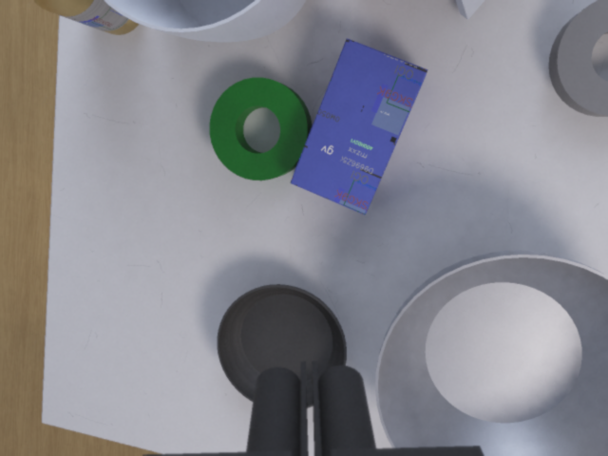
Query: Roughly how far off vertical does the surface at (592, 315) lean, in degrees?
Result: 45
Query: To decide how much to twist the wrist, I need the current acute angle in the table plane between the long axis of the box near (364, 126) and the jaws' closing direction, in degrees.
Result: 67
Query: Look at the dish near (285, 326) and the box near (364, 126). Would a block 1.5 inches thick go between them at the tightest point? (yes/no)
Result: yes
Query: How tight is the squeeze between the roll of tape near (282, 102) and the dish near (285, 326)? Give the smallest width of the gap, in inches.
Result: 2.9
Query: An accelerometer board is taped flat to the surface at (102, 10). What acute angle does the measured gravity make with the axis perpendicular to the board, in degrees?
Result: 90
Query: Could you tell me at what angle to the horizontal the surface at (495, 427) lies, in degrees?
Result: 39
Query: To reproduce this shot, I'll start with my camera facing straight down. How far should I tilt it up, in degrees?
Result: 14
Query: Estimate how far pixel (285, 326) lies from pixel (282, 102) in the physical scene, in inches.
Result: 6.4
